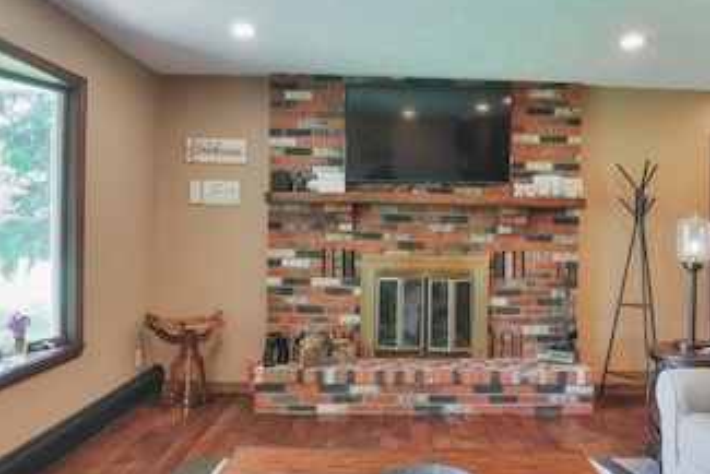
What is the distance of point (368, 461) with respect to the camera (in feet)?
6.41

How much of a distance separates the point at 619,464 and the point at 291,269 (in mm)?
2548

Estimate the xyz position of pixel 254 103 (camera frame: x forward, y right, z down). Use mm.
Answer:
(4462, -718, -988)

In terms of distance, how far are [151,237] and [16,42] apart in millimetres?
1838

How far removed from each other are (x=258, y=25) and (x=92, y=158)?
4.18 feet

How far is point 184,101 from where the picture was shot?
4.49 meters

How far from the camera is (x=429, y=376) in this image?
3918 millimetres

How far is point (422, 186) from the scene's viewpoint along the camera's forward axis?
4299mm

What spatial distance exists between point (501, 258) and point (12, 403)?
3.09m

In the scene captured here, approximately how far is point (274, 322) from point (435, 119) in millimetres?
1909

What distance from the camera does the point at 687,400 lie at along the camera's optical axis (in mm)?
2295

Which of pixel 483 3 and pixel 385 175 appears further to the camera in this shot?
pixel 385 175

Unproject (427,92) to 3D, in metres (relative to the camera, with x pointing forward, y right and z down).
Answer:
(4.24, 0.55, -1.05)

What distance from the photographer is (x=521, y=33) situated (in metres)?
3.18

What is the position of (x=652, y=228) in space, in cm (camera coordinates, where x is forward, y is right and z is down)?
(433, 232, -7)

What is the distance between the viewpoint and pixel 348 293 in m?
4.37

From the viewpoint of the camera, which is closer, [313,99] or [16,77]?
[16,77]

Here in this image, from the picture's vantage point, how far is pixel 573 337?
416 cm

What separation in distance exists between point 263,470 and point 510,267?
2864 mm

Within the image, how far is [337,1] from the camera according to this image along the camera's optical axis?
2.85 meters

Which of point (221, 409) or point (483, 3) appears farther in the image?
point (221, 409)
